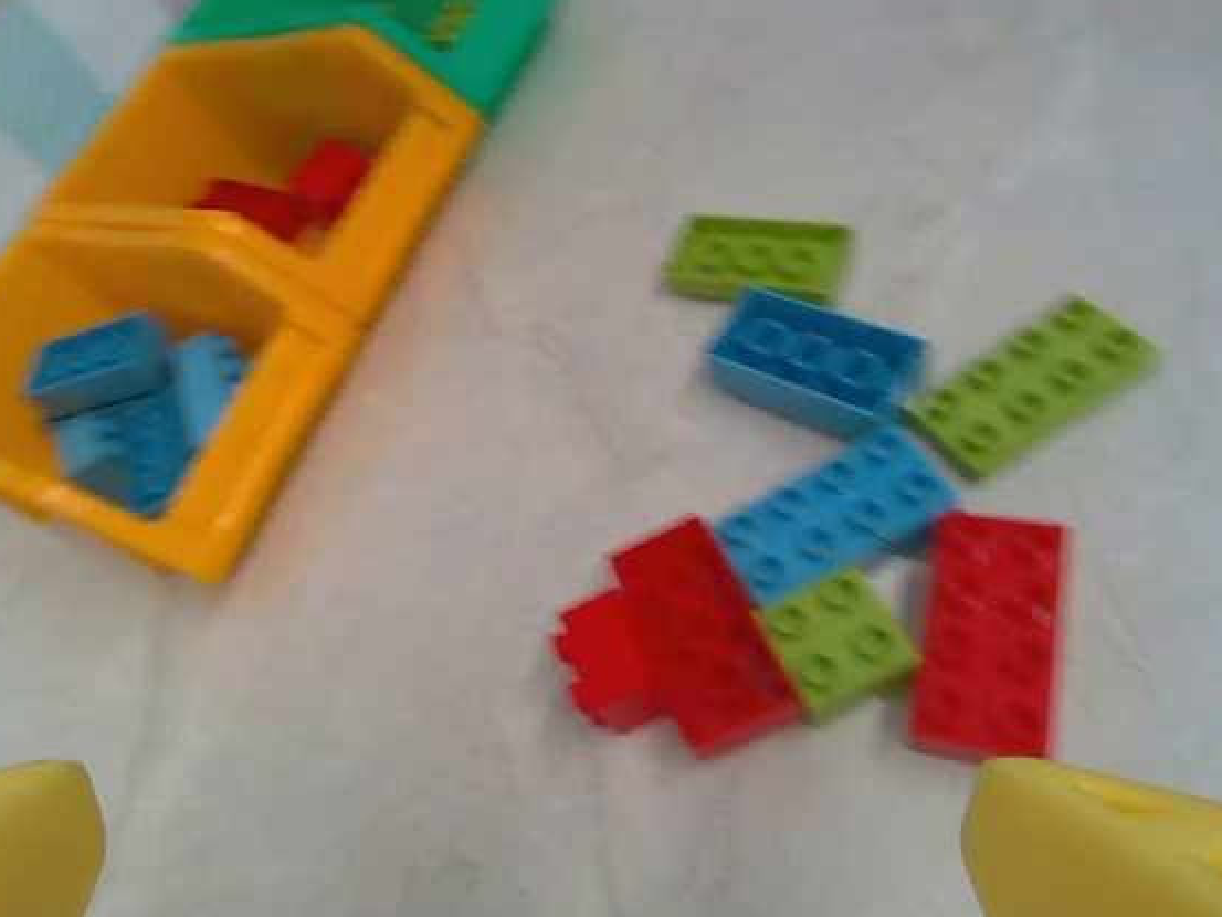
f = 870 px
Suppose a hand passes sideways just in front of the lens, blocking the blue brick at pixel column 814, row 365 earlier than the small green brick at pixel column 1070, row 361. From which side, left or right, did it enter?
Left.
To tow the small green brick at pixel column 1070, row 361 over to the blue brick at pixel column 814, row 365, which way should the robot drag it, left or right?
Left.
